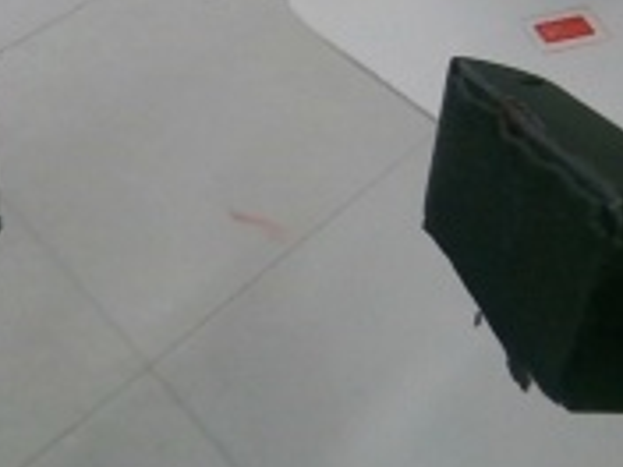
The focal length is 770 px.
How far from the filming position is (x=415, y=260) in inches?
7.00

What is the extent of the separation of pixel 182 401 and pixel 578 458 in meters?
0.076

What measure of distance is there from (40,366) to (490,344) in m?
0.093

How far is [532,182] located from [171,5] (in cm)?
14.4

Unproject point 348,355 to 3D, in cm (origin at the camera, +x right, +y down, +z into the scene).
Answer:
(0.7, 2.5, 16.4)

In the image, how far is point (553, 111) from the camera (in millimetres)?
97

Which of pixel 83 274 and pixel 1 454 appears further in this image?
pixel 83 274

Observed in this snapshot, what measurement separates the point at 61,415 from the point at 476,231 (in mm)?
89

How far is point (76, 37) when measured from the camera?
0.644 ft

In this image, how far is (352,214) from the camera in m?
0.182

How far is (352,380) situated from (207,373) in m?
0.029

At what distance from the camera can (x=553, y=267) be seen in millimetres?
89

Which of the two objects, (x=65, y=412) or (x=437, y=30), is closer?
(x=65, y=412)

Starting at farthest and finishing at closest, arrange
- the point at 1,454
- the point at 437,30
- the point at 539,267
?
the point at 437,30 → the point at 1,454 → the point at 539,267

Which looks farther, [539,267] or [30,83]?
[30,83]

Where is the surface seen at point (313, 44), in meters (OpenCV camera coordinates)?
(0.000, -0.051, 0.208)

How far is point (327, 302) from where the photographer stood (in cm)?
16.9

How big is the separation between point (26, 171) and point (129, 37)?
0.164ft

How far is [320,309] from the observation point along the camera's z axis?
0.168 m

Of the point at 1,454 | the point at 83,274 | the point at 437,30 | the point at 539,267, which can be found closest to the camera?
the point at 539,267

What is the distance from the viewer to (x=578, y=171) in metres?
0.085

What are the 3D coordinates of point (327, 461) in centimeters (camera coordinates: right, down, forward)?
(0.2, 4.3, 15.2)

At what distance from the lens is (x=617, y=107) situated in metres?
0.211
